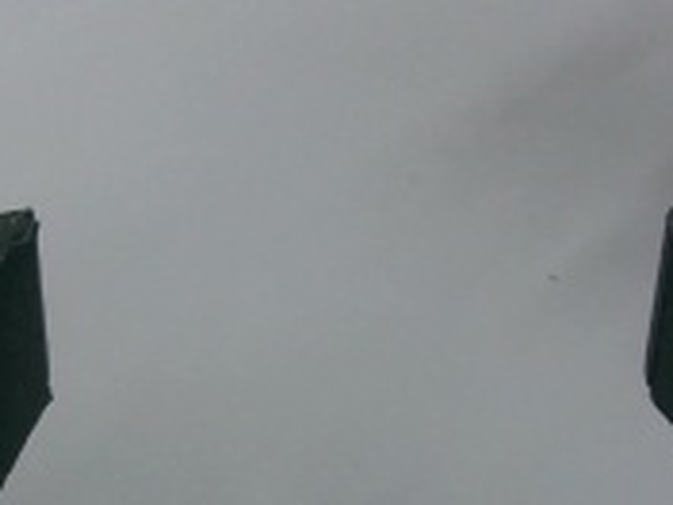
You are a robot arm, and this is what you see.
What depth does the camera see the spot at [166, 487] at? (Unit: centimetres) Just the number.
22.8
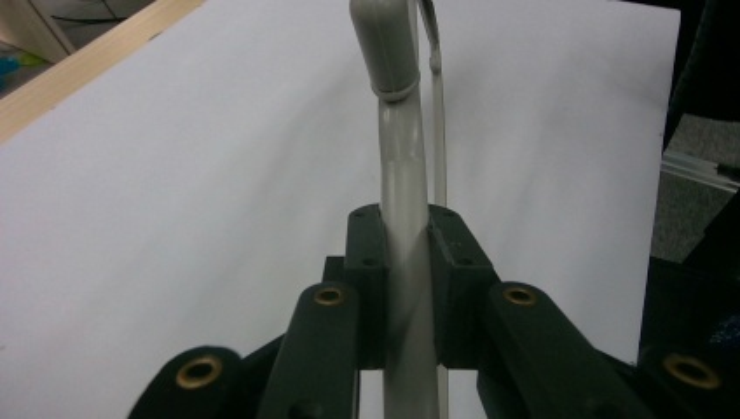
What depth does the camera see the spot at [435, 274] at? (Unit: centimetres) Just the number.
9.0
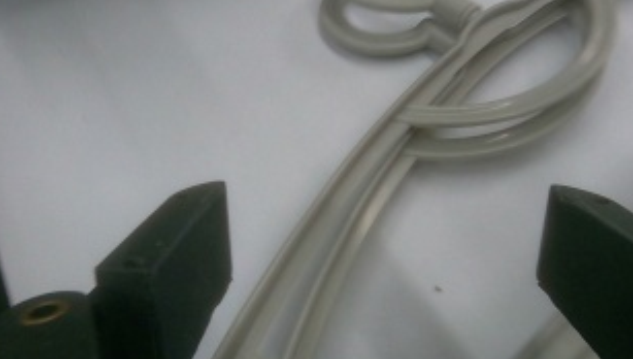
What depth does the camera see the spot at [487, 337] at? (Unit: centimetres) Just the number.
14.3
